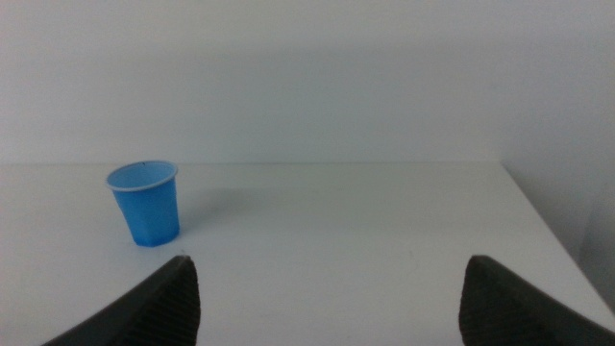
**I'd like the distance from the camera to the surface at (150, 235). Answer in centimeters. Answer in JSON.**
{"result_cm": 46.6}

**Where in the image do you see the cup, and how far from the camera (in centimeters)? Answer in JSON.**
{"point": [145, 203], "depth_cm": 44.3}

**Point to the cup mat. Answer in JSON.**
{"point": null}

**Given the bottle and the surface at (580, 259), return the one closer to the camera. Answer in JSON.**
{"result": null}

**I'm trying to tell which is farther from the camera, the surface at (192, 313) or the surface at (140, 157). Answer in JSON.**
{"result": "surface at (140, 157)"}

